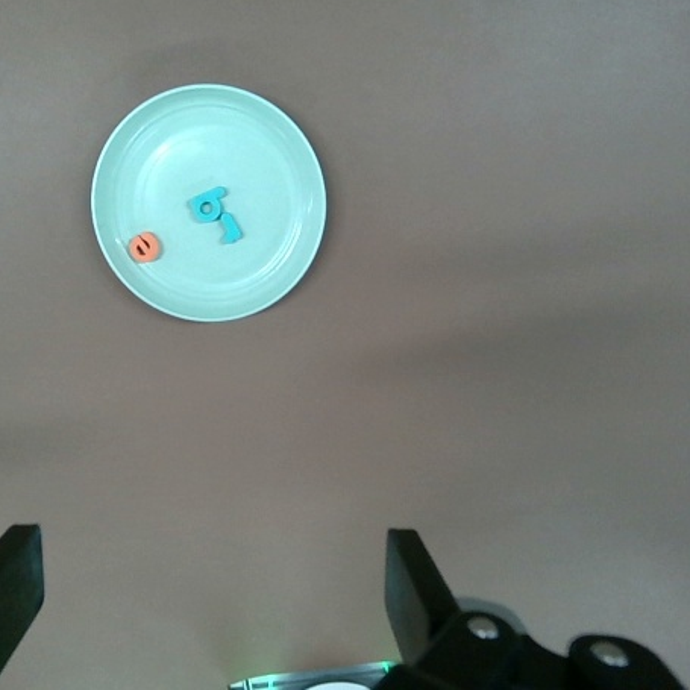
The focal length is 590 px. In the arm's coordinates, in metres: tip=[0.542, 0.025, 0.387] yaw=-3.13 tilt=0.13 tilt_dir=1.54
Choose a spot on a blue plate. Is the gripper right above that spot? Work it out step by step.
Blue plate: at (205, 167)
Where the gripper would land: (244, 291)
Error right in the image ~ -0.033 m
Error up in the image ~ 0.109 m
Image right, in the arm's axes = (cos(yaw), sin(yaw)) = (cos(-3.13), sin(-3.13)) = (-1.000, -0.012)
Image up, in the arm's axes = (-sin(yaw), cos(yaw)) = (0.012, -1.000)
Move = error right * image right + error up * image up = -0.033 * (-1.000, -0.012) + 0.109 * (0.012, -1.000) = (0.034, -0.109) m
Target = tip + move = (0.542, 0.025) + (0.034, -0.109) = (0.576, -0.084) m
Distance to move = sqrt(0.034**2 + (-0.109)**2) = 0.114 m
Lined up (within 0.02 m)? 0.114 >= 0.02, so no
